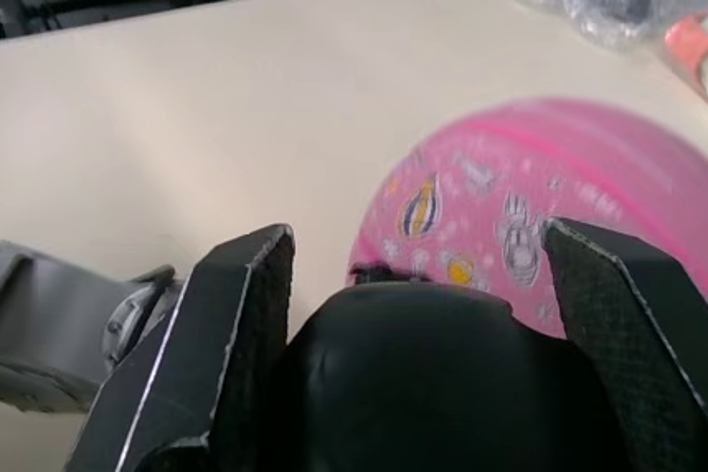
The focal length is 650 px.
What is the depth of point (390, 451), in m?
0.063
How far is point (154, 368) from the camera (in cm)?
6.3
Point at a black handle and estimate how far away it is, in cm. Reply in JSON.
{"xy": [439, 423], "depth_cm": 6.6}
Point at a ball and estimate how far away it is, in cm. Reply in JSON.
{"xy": [604, 190], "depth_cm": 20.9}
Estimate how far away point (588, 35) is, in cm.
70.6
